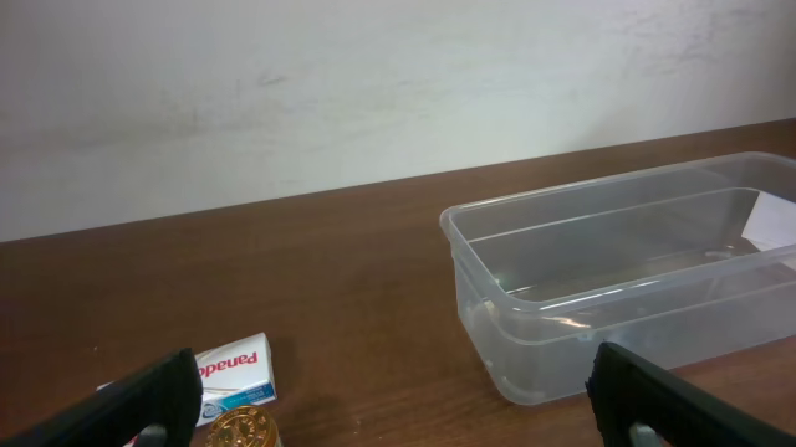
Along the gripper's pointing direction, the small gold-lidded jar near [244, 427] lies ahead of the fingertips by 78 mm.
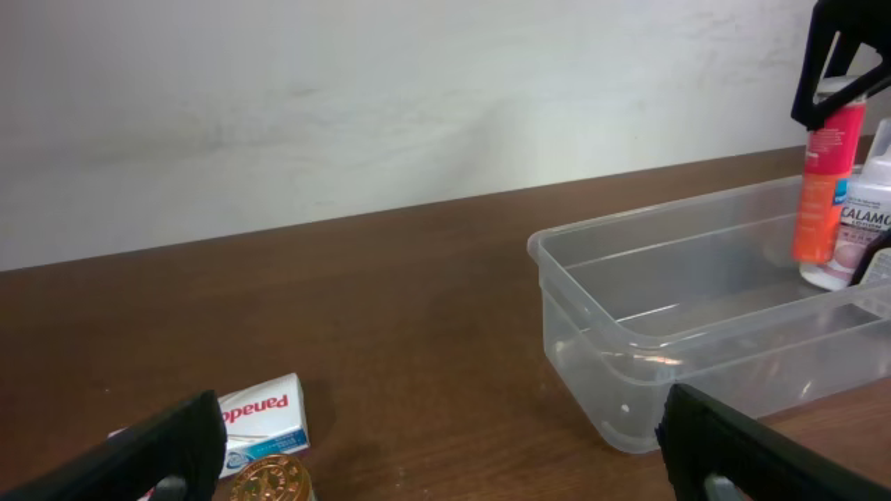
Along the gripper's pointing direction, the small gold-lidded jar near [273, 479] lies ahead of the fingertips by 78 mm.
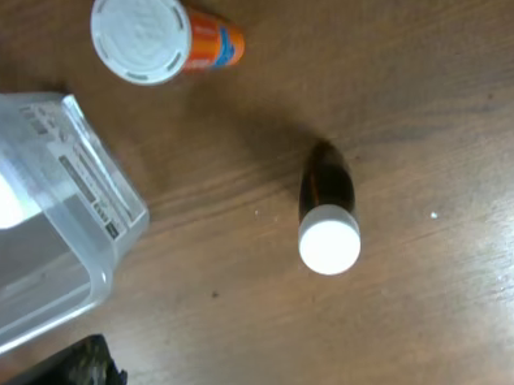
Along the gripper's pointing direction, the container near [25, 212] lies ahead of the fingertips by 120 mm.
